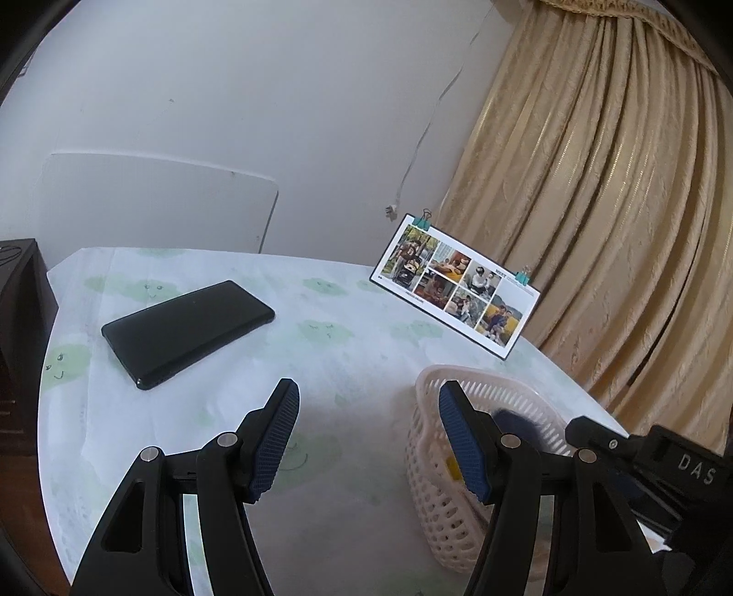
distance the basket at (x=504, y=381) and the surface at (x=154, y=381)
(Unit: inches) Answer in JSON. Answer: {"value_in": 11}
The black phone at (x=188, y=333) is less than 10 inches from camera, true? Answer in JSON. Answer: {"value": true}
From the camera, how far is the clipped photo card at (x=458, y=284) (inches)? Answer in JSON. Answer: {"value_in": 19}
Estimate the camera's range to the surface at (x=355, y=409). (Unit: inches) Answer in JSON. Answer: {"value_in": 9}
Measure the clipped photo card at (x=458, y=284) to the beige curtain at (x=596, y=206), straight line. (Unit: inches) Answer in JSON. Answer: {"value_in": 28}
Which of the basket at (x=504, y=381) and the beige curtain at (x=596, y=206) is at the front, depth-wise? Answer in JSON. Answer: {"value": "basket"}
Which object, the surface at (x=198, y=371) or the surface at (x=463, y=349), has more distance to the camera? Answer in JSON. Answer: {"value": "surface at (x=463, y=349)"}
